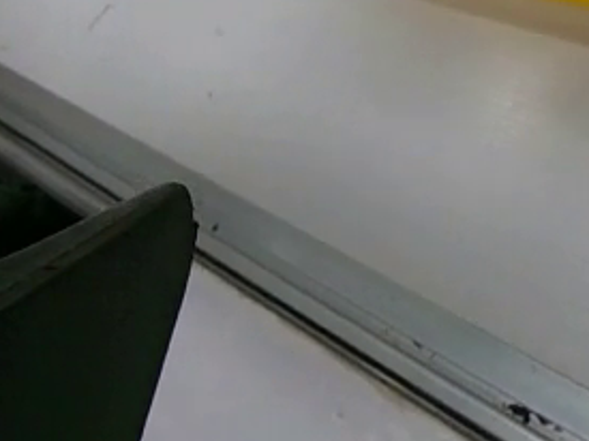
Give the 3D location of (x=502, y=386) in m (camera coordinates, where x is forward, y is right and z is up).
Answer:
(0.372, 0.091, -0.073)

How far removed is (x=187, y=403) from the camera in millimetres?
494

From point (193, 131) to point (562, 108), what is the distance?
0.799 feet

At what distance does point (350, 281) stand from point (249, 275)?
0.230ft

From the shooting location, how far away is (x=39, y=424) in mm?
110

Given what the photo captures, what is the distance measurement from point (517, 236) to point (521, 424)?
8.0 centimetres

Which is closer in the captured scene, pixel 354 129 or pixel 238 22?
pixel 354 129

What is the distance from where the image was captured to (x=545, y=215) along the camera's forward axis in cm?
36.4

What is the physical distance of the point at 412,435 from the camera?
15.43 inches

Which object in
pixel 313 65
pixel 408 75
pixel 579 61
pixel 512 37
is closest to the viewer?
pixel 579 61

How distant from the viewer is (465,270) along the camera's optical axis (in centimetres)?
38.9

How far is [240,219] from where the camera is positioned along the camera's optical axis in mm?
496

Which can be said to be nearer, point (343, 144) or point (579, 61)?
point (579, 61)

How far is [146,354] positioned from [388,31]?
0.325 m

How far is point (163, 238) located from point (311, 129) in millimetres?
324

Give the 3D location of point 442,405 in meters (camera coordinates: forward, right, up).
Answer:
(0.392, 0.068, -0.084)

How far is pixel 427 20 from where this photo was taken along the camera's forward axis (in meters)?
0.419

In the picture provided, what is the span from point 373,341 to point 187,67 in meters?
0.222

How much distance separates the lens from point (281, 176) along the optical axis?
0.475 m

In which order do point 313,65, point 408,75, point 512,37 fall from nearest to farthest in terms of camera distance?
point 512,37
point 408,75
point 313,65

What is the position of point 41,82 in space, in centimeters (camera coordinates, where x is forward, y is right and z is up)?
(64.7, -18.1, 10.2)

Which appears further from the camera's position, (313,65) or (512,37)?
(313,65)

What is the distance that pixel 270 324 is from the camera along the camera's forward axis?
1.505 ft
